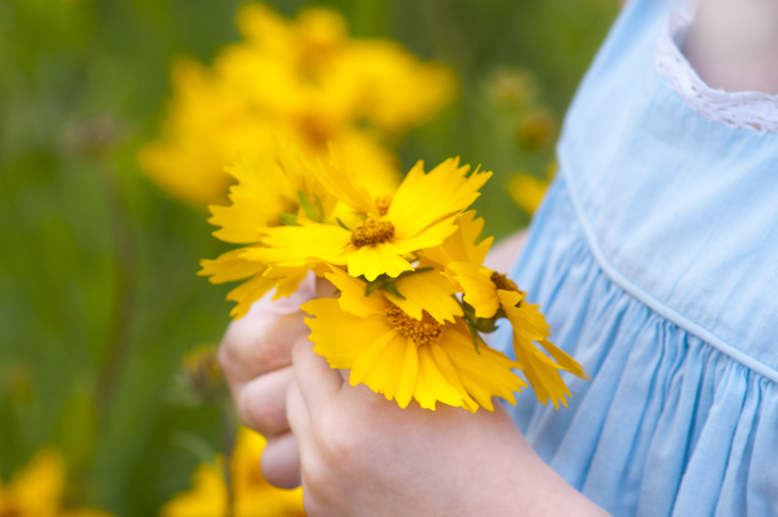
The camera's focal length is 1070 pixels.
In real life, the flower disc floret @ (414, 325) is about 13mm long.
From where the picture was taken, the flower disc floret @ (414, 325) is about 241mm away.
